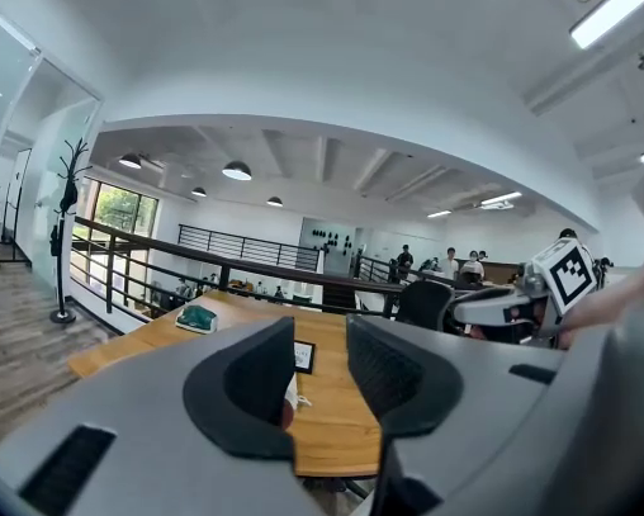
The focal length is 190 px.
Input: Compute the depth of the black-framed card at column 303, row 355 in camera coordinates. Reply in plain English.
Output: The black-framed card at column 303, row 355 appears at a camera distance of 72.1 centimetres.
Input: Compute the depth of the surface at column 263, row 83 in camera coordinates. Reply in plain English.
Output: The surface at column 263, row 83 appears at a camera distance of 111.2 centimetres.
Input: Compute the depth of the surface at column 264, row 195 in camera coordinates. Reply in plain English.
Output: The surface at column 264, row 195 appears at a camera distance of 658.9 centimetres.
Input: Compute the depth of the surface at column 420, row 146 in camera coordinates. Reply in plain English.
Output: The surface at column 420, row 146 appears at a camera distance of 122.2 centimetres.
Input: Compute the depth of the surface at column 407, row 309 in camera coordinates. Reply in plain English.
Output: The surface at column 407, row 309 appears at a camera distance of 75.9 centimetres.
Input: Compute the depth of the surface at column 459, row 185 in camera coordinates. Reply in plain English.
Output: The surface at column 459, row 185 appears at a camera distance of 448.6 centimetres.
